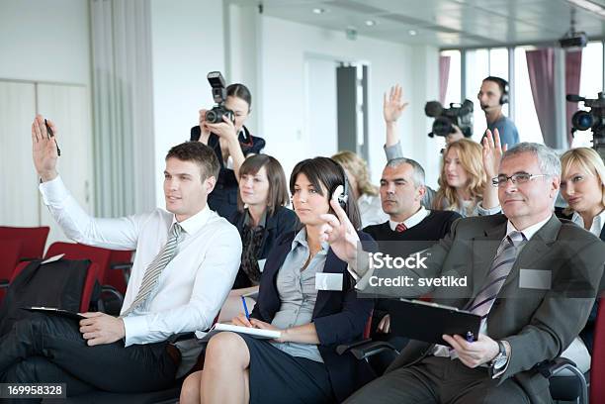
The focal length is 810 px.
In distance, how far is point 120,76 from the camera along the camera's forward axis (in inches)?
328

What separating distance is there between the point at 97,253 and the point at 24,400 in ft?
5.35

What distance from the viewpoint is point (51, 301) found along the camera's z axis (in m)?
3.91

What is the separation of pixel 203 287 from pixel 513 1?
8.36 m

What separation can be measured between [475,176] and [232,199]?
5.17 feet

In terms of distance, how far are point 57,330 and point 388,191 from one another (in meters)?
1.92

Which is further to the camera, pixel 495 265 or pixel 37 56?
pixel 37 56

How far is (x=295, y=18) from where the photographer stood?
11.6 metres

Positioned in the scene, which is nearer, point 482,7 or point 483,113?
point 483,113

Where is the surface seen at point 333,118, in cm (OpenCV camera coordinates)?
(53, -142, 1378)

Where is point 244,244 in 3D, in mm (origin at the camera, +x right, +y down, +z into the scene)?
(-323, 235, 4547)

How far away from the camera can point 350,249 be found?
3.01m

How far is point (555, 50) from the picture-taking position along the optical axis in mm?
14984

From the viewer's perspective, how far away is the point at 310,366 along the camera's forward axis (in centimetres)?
317

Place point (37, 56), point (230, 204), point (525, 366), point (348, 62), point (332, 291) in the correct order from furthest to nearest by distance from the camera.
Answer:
1. point (348, 62)
2. point (37, 56)
3. point (230, 204)
4. point (332, 291)
5. point (525, 366)

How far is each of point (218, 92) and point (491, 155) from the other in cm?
218

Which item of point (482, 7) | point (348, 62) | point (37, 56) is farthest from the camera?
point (348, 62)

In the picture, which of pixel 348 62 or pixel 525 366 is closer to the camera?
pixel 525 366

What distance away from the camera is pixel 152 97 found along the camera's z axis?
8.20 metres

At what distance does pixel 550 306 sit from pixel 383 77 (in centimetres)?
1203

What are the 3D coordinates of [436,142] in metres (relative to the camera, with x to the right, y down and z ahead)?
(2.59, -1.16, 15.73)

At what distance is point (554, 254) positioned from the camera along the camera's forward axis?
281cm

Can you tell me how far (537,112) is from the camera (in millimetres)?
15320
